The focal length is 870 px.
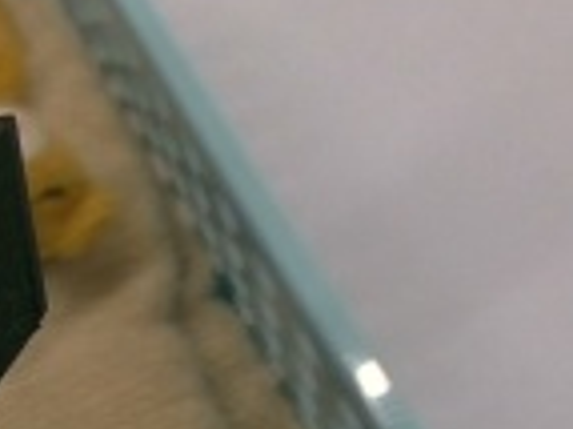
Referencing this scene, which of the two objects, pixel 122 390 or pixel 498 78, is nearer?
pixel 122 390

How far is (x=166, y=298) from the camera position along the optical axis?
194 millimetres

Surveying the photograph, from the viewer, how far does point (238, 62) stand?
0.879 feet

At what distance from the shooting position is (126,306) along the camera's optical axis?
0.190m

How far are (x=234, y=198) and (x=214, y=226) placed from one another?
2.8cm

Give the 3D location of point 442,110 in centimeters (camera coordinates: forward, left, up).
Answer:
(25.6, -4.7, 3.1)

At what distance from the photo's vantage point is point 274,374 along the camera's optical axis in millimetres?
200

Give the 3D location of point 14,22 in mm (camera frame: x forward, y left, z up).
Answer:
(234, 69, 50)

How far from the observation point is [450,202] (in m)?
0.242

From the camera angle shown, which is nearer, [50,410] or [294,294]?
[294,294]

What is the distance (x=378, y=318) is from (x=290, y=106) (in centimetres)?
7.1

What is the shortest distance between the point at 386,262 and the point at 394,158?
33mm

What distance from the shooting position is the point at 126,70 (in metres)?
0.199

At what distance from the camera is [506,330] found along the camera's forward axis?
0.734 feet

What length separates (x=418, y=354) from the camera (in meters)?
0.222

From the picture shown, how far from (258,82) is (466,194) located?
0.071m

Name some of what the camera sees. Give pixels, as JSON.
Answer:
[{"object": "basket wall", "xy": [222, 234]}]
